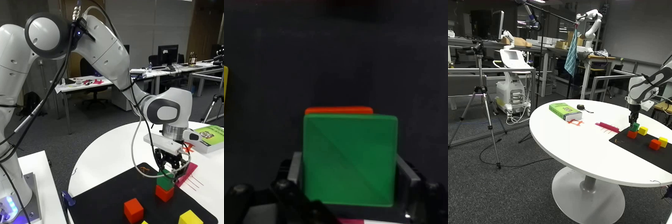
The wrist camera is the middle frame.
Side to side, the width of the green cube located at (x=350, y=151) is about 5 centimeters.
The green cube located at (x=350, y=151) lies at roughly 15 centimeters from the camera.
